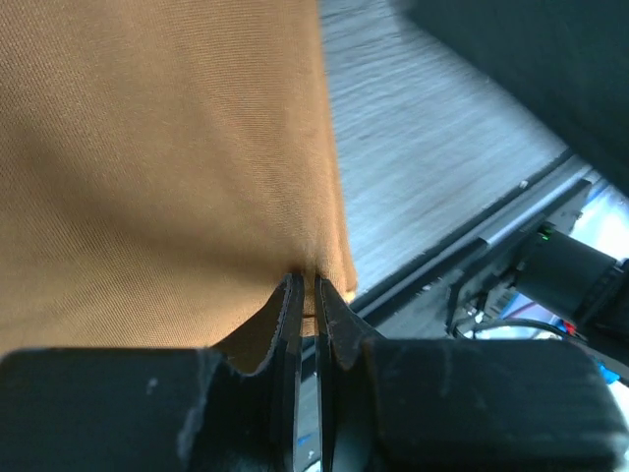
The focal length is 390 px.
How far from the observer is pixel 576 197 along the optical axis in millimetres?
358

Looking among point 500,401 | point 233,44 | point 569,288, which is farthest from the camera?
point 569,288

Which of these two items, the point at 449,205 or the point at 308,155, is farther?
the point at 449,205

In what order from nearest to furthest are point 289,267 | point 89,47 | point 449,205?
point 89,47
point 289,267
point 449,205

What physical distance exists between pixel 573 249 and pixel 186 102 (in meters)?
0.320

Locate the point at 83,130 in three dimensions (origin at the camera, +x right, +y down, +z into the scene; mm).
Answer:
(-57, -26, 94)

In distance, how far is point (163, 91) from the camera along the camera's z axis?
0.332ft

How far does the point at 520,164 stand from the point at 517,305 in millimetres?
172

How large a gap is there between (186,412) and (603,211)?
0.627m

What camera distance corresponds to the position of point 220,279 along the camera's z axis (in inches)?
5.66

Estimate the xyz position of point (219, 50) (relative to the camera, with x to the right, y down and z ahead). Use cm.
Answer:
(-2.6, -5.2, 10.5)

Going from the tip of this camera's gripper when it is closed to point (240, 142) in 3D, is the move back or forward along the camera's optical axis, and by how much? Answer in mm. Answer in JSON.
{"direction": "back", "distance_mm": 28}

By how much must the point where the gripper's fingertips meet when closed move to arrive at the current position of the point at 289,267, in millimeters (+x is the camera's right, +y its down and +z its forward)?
(-7, -6, 11)

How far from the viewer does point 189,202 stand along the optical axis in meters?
0.121

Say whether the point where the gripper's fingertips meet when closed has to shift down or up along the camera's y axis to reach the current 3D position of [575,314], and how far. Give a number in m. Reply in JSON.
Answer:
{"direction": "down", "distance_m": 0.040}

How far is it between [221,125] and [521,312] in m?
0.375

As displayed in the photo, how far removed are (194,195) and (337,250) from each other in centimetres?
7.4

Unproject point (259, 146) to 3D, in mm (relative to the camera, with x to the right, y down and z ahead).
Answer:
(-18, -30, 126)

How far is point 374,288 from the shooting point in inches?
9.42

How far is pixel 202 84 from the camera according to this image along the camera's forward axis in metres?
0.107

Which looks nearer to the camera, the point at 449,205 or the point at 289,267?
the point at 289,267

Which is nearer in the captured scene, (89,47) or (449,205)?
(89,47)

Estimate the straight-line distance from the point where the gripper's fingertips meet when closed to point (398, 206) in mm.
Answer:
73

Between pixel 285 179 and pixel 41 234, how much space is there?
0.075m

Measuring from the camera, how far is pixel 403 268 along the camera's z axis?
24.8 cm

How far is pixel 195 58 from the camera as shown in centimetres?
10.2

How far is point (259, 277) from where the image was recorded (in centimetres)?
15.4
